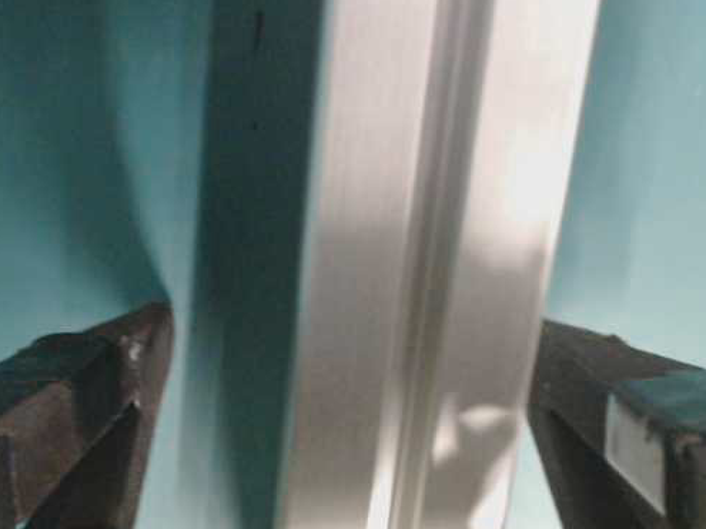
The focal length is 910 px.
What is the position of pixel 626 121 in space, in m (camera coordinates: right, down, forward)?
(0.045, -0.024, 0.150)

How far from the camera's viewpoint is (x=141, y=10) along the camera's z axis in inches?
5.40

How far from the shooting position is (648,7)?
0.475 ft

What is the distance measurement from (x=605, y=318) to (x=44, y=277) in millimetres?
101

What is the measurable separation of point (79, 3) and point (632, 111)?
8.9cm

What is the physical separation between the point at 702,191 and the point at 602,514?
0.060m

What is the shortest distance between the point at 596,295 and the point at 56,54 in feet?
0.332

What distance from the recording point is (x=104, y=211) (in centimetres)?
14.6

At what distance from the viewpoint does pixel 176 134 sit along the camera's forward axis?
0.468 feet

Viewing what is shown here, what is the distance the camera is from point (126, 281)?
149 mm

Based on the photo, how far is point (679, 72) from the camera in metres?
0.148

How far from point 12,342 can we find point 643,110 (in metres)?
0.112

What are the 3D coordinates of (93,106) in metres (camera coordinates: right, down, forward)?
(-0.040, -0.024, 0.141)

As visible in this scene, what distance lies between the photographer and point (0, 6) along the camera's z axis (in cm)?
13.5

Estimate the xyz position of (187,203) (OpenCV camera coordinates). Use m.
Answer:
(-0.026, -0.010, 0.146)

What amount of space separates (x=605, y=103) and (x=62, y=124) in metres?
0.087

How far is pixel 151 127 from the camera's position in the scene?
0.467ft

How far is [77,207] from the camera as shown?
0.476 feet
